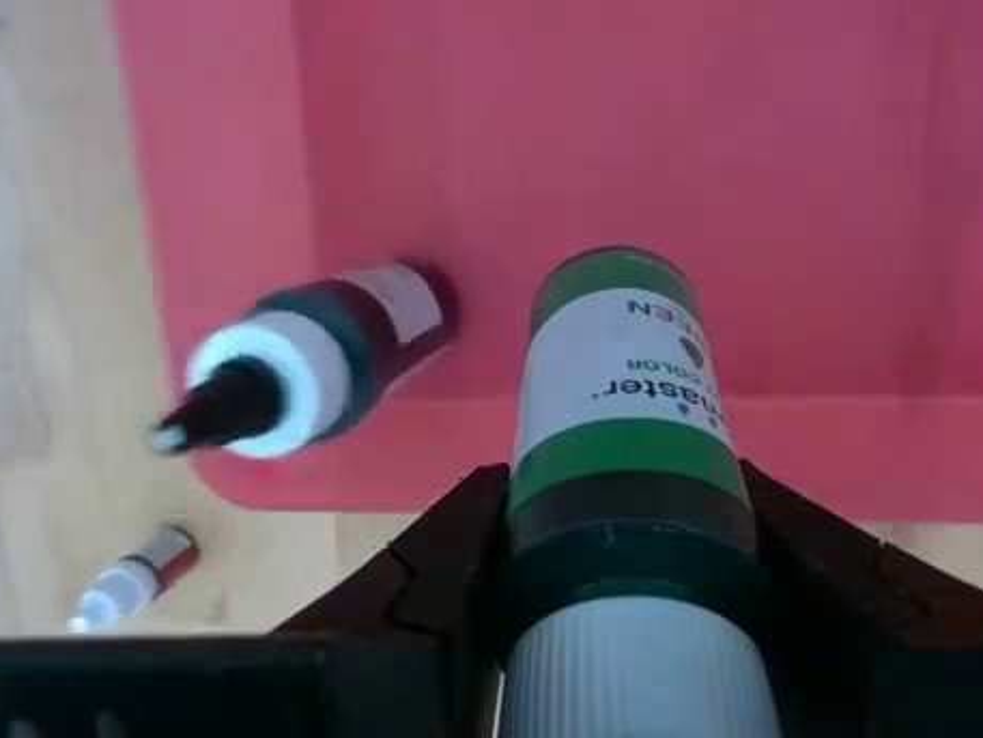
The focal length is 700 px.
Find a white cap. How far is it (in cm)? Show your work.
Pixel: (633, 665)
Endpoints: (508, 666), (762, 666)
Apparent size = 762 − 508 = 254 px
Real size ≈ 2.6 cm
Distance = focal length × real size ÷ apparent size = 700 × 2.6 ÷ 254 = 7.2 cm
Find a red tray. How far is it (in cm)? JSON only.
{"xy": [902, 143], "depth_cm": 19.2}
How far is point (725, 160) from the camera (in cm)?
20.0
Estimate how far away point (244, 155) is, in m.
0.222
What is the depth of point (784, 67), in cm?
19.2
